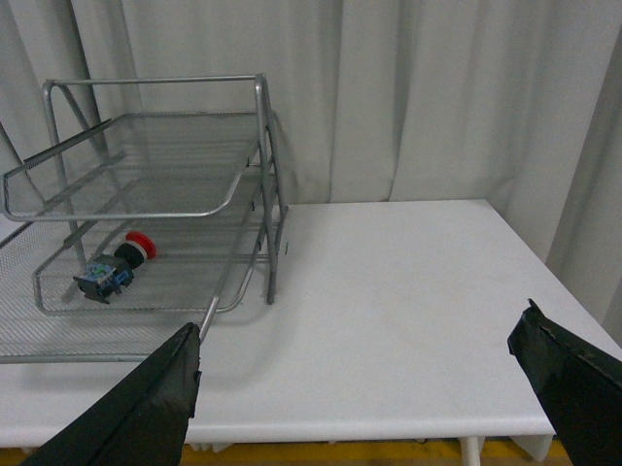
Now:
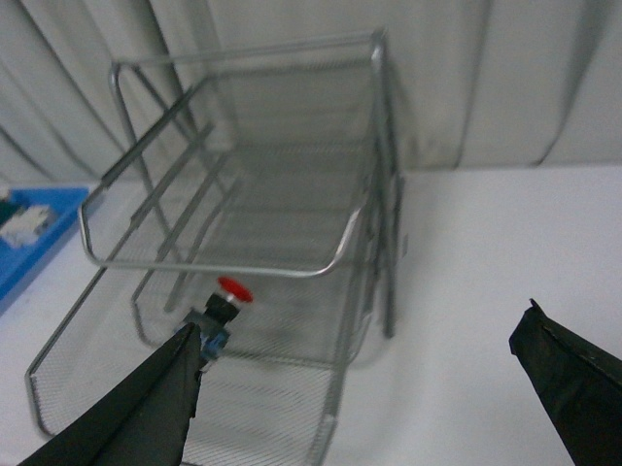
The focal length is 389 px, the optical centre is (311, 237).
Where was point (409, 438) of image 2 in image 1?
[282, 366]
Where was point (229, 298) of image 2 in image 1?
[136, 245]
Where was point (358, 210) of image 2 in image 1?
[241, 172]
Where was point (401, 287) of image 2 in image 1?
[281, 273]
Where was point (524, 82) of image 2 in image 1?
[367, 133]
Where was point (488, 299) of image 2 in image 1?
[347, 277]
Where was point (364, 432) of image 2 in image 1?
[246, 366]
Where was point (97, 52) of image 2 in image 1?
[24, 85]
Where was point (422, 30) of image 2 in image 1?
[294, 91]
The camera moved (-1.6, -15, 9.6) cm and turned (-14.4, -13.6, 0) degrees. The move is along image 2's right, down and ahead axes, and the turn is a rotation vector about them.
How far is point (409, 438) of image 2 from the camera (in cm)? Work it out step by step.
Same point in image 1: (282, 366)
Lens distortion: small
With the camera's turn undone = (282, 366) rotated by (14.4, 13.6, 0) degrees = (375, 264)
Shift in y = 264 - 438 = -174 px
Pixels from centre = 264 - 237 = 27 px
Depth = (focal length · move down - pixels from centre · move ahead) / shift = (389 · (-15) - 27 · 9.6) / (-174) = (-5835 - 259.2) / (-174) = -6094.2 / (-174) = 35.0 cm
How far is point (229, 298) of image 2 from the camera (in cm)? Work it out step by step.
Same point in image 1: (136, 245)
Lens distortion: small
With the camera's turn undone = (136, 245) rotated by (14.4, 13.6, 0) degrees = (235, 148)
Shift in y = 148 - 298 = -150 px
Pixels from centre = 148 - 237 = -89 px
Depth = (focal length · move down - pixels from centre · move ahead) / shift = (389 · (-15) - (-89) · 9.6) / (-150) = (-5835 - (-854.4)) / (-150) = -4980.6 / (-150) = 33.2 cm
